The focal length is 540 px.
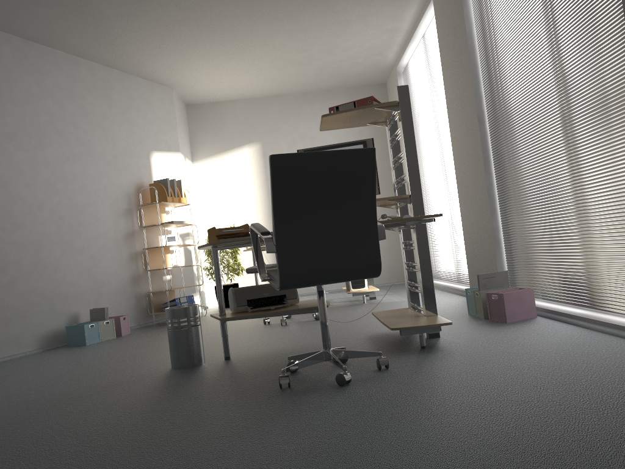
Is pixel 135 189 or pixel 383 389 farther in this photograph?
pixel 135 189

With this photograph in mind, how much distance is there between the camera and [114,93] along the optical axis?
6.23 meters

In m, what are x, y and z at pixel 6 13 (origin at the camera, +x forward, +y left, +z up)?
(4.71, 2.66, 1.92)

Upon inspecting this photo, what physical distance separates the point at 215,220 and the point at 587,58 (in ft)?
19.3

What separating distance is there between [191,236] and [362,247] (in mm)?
5115

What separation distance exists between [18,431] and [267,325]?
2713mm

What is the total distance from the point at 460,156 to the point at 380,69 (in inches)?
115

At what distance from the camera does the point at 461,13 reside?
14.8ft

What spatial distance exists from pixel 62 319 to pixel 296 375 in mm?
3431

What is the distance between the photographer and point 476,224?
4.76 metres

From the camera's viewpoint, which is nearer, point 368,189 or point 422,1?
point 368,189

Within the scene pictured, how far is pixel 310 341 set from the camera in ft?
12.2

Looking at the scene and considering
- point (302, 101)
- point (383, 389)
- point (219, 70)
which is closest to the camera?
point (383, 389)

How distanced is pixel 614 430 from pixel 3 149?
5146 millimetres

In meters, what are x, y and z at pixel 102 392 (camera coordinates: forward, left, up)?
(2.89, 1.12, -0.84)

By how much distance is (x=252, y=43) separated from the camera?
6004 millimetres

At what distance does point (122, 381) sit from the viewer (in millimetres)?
3103

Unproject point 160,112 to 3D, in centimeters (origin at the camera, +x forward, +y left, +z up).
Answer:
(692, 195, 156)

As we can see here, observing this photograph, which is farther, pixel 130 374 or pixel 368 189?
pixel 130 374

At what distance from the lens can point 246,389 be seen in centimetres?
255

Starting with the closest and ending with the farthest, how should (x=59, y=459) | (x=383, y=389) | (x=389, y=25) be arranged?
1. (x=59, y=459)
2. (x=383, y=389)
3. (x=389, y=25)

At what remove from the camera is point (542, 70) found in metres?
3.39

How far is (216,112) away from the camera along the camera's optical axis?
8.01m
